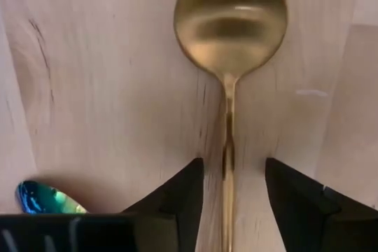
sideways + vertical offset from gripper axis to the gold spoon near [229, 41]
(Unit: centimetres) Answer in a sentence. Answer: I'd say 0.6 cm left and 5.6 cm up.
